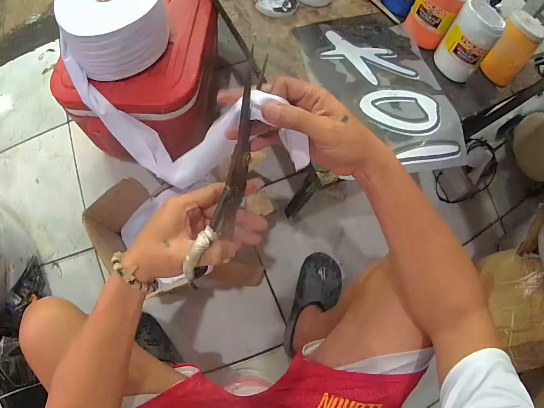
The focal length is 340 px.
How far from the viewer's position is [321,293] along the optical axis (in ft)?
2.583

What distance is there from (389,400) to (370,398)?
30 mm

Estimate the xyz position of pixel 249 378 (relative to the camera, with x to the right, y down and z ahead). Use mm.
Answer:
(-43, 405, 705)

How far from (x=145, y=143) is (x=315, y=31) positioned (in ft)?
1.323

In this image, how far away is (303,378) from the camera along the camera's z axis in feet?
1.583

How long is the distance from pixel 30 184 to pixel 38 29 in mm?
665

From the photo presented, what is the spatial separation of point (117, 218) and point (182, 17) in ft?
1.465

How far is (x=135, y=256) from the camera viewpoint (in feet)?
1.057

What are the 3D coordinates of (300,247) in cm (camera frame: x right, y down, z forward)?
(7.4, 11.2, 87.4)

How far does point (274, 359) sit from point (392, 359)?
1.445 ft

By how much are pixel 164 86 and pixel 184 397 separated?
0.541m

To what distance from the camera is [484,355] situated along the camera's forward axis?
0.262m

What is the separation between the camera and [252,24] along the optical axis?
0.569 meters

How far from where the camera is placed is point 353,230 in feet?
2.839

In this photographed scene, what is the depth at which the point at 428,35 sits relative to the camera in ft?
1.911

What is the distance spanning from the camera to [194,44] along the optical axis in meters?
0.613

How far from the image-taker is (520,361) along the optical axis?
0.521 meters

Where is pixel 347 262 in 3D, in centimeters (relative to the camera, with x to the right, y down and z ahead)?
(20.5, 16.0, 89.1)
